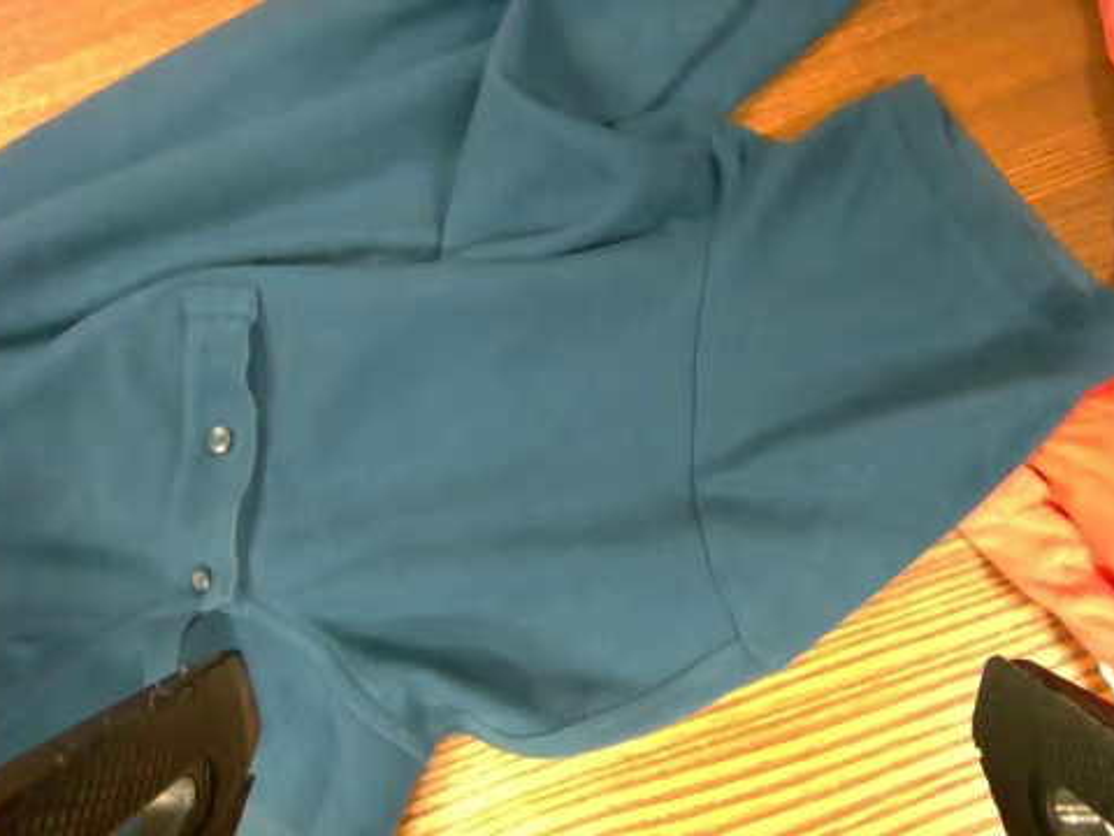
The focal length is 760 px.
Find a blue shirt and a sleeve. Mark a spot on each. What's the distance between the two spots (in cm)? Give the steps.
Blue shirt: pixel (460, 384), depth ≈ 31.9 cm
Sleeve: pixel (913, 333), depth ≈ 30.9 cm
Gap in the image plane ≈ 18.9 cm
Depth gap = 31.9 − 30.9 = 1.0 cm
Distance = √(gap in the image plane² + depth gap²) = √(18.9² + 1.0²) = 18.9 cm
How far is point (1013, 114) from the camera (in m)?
0.335
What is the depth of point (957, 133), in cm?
31.5
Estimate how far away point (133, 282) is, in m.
0.330
